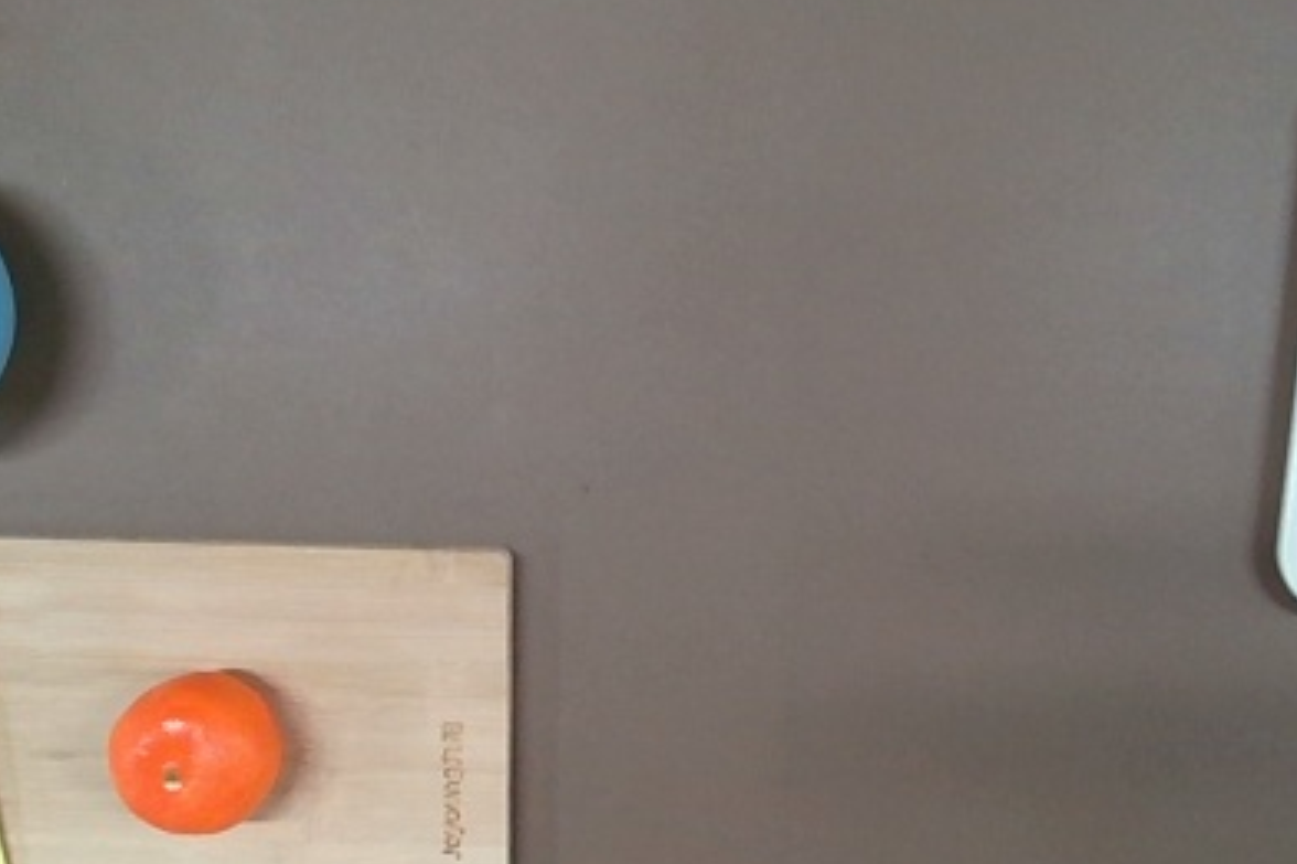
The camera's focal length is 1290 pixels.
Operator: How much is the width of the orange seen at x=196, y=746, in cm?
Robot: Approximately 7 centimetres.
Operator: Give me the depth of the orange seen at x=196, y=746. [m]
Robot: About 0.57 metres from the camera.
